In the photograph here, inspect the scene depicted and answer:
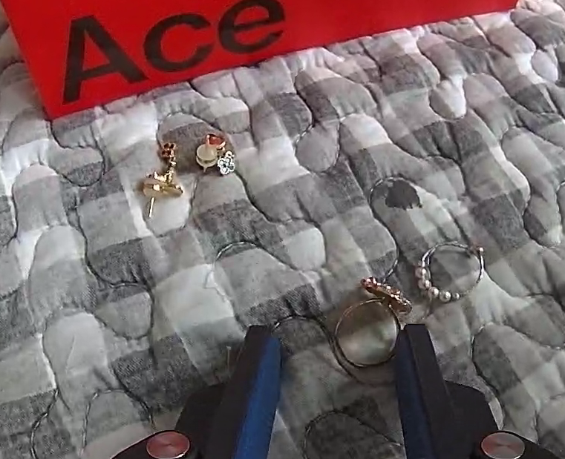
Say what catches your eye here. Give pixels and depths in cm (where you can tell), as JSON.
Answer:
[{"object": "gold ring", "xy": [367, 337]}, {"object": "grey checked quilt", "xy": [563, 141], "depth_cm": 15.8}, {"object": "thin beaded ring", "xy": [451, 271]}]

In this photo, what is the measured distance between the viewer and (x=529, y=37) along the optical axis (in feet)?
0.603

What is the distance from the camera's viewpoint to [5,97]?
164 millimetres

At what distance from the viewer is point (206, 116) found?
0.534 feet

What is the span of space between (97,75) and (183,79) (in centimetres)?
2.9

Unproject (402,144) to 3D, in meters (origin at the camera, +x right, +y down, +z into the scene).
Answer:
(0.035, -0.025, 0.157)

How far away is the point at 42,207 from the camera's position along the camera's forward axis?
0.144 metres

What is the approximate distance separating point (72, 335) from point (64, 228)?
0.101 ft

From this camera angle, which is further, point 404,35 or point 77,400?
point 404,35

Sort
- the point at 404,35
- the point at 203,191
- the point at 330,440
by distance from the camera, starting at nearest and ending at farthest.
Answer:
the point at 330,440
the point at 203,191
the point at 404,35

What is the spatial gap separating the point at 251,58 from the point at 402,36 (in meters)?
0.054

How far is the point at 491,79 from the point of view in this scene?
17.1cm

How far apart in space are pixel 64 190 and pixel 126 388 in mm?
60

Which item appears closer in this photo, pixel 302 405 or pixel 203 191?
pixel 302 405

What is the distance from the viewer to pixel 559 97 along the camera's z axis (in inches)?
6.54

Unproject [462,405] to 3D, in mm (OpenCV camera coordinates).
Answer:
(29, 29, 83)

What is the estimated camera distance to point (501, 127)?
6.31 inches

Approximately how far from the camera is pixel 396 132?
0.160 meters
